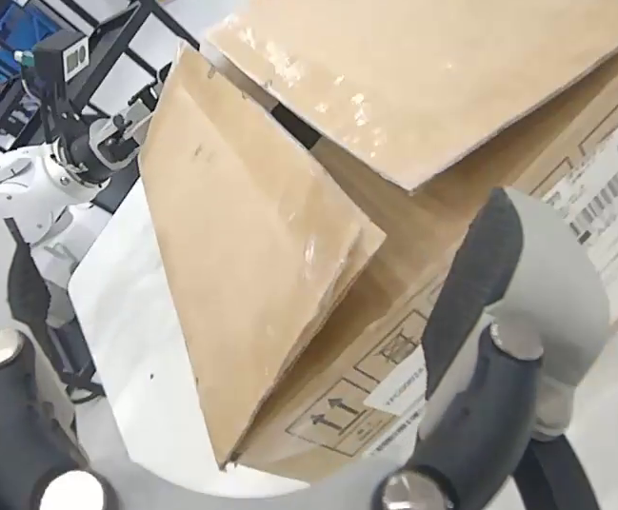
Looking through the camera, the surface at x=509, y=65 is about 17.2 centimeters away.
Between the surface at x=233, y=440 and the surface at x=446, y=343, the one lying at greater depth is the surface at x=233, y=440.
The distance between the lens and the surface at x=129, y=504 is 6.4 centimeters.
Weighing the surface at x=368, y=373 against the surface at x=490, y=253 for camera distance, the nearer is the surface at x=490, y=253.
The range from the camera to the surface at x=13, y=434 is 6.9 centimeters.
